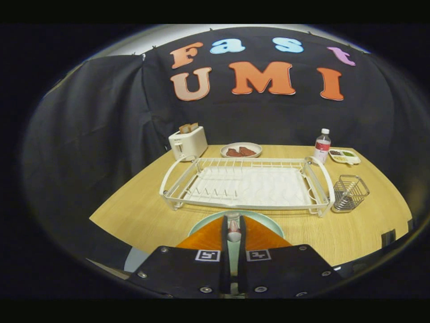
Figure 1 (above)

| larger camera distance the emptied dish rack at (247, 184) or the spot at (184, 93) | the spot at (184, 93) |
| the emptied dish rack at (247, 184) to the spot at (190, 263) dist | 413 millimetres |
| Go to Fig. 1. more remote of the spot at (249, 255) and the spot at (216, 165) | the spot at (216, 165) |
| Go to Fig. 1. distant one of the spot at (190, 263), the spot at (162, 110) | the spot at (162, 110) |
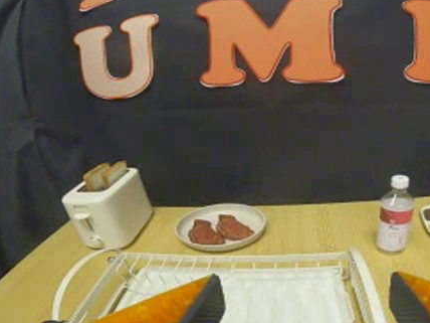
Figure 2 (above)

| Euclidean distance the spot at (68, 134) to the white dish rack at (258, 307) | 834 millimetres |
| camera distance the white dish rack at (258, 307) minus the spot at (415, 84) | -222 millimetres |
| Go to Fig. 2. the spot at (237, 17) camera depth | 727 millimetres |
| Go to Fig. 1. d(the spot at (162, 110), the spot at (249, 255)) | 1055 millimetres |
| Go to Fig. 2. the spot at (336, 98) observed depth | 742 millimetres |
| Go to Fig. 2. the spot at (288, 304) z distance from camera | 443 millimetres |
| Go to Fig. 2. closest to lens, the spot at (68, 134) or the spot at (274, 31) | the spot at (274, 31) |
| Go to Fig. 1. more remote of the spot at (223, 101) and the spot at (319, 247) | the spot at (223, 101) |
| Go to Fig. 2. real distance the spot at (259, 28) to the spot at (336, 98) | 271 millimetres |
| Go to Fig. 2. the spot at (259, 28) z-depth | 724 millimetres |
